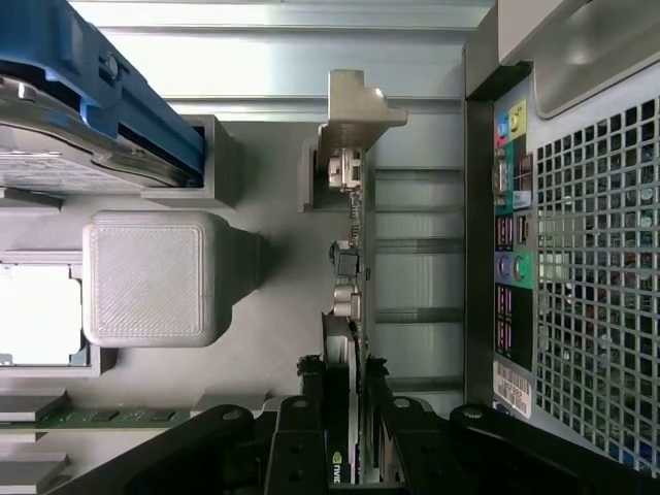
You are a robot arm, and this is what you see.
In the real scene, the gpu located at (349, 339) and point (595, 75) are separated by 0.131m, point to point.
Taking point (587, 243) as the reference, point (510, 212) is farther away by 0.053m.
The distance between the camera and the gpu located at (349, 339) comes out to 0.145m.
